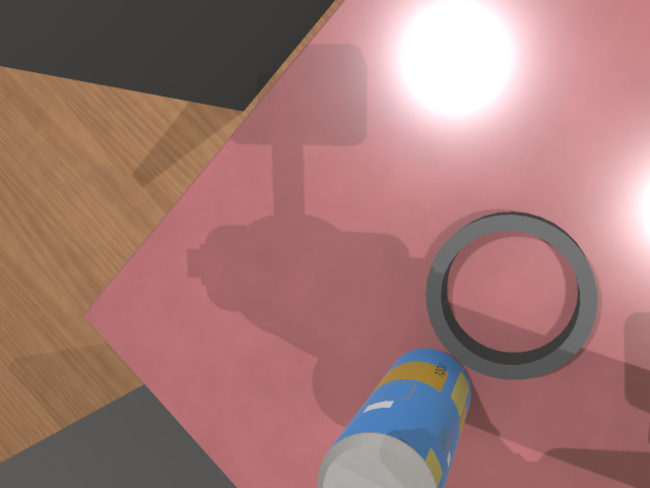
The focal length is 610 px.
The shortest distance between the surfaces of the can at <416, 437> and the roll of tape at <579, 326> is 0.7 centimetres.
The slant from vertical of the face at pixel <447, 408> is 0°.
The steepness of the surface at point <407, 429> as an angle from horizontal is 90°.
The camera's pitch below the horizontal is 69°.
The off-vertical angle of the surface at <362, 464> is 90°.
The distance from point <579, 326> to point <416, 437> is 12.2 centimetres.
